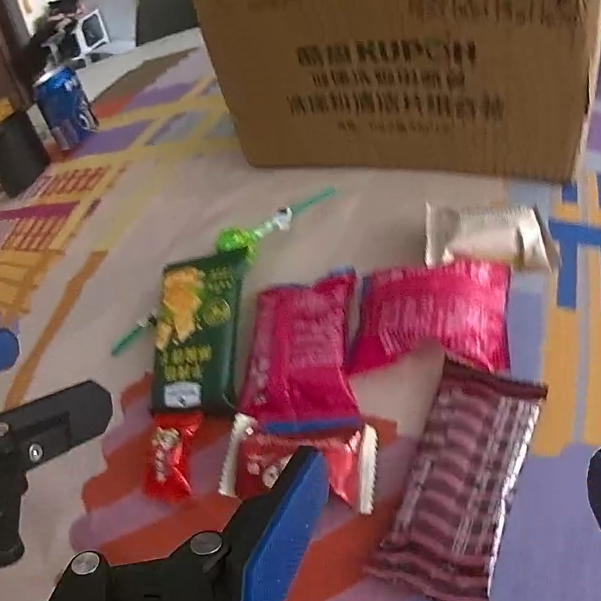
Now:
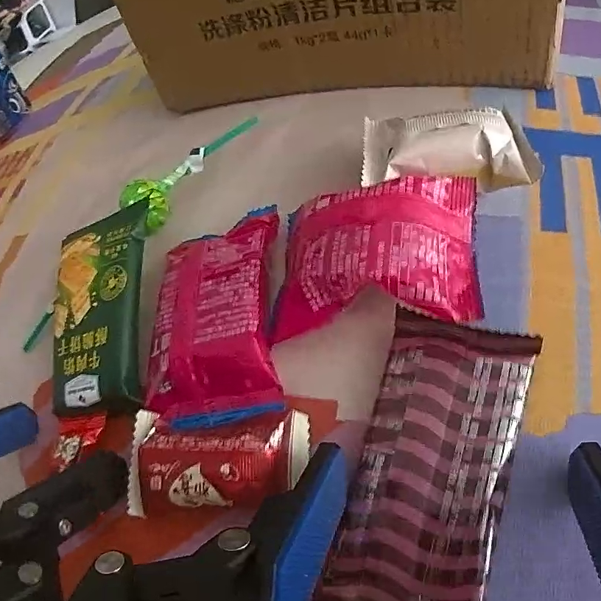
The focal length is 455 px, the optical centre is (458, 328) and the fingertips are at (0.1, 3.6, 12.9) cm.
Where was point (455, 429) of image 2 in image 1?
[482, 446]
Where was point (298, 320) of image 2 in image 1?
[371, 359]
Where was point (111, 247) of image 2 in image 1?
[214, 282]
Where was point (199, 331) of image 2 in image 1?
[293, 359]
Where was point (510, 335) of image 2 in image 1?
[526, 383]
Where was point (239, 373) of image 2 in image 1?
[325, 394]
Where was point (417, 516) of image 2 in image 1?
[451, 504]
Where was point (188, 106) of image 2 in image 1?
[267, 163]
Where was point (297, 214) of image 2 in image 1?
[373, 278]
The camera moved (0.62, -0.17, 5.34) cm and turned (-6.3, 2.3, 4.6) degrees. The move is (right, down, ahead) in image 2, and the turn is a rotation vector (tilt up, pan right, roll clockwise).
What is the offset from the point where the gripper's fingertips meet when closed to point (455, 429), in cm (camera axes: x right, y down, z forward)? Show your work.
In image 1: (482, 446)
Lens distortion: small
Corrected for the turn = (482, 446) rotated by (6.3, -2.3, -4.6) degrees = (471, 392)
Disparity in y = 392 − 429 = -37 px
Pixels from centre = 392 − 328 = 64 px
Depth = (focal length × move down − pixels from centre × move ahead) ÷ disparity = (455 × (-0.17) − 64 × 5.34) ÷ (-37) = (-77.35 − 341.76) ÷ (-37) = -419.11 ÷ (-37) = 11.3 cm
Right of the camera = (x − centre x) × depth ÷ focal length = (455 − 458) × 11.3 ÷ 455 = -0.1 cm
Down from the camera = (y − centre y) × depth ÷ focal length = (429 − 328) × 11.3 ÷ 455 = 2.5 cm
Offset = (right, down, depth) − fingertips = (-0.1, 2.5, 11.3) − (0.1, 3.6, 12.9) = (-0.2, -1.1, -1.6) cm
Between the fingers? maybe
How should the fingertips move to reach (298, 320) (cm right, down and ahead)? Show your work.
In image 1: (371, 359)
Lens distortion: too large to triangulate
Depth by eye ≈ 13.5 cm
Right of the camera ≈ -5.0 cm
Down from the camera ≈ -0.2 cm
Offset = (right, down, depth) − fingertips = (-5.0, -0.2, 13.5) − (0.1, 3.6, 12.9) = (-5.1, -3.8, 0.6) cm
Between the fingers? no
